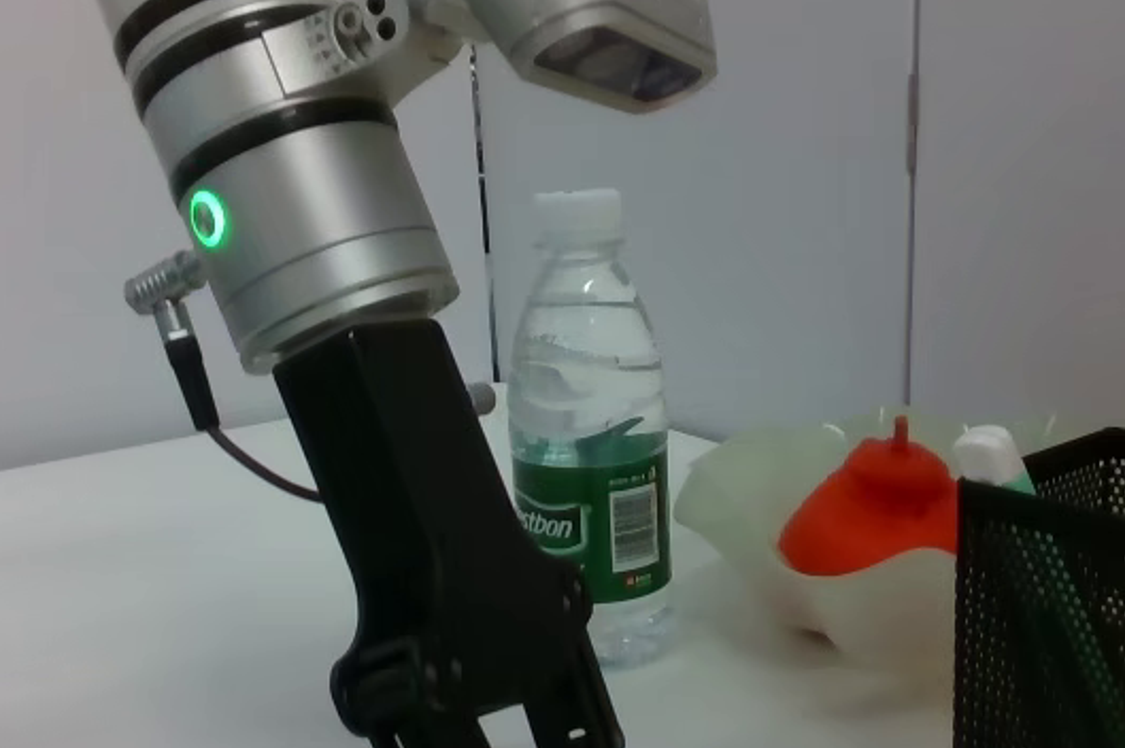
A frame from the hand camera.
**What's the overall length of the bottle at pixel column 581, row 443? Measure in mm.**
It comes to about 175mm.

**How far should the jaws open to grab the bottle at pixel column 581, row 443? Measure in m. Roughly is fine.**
Roughly 0.06m.

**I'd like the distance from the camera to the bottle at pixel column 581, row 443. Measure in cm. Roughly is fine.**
46cm, roughly.

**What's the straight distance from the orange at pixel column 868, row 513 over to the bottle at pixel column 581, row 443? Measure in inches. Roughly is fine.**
It's about 5in.

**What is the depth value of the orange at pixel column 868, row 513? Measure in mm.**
Looks like 489mm.

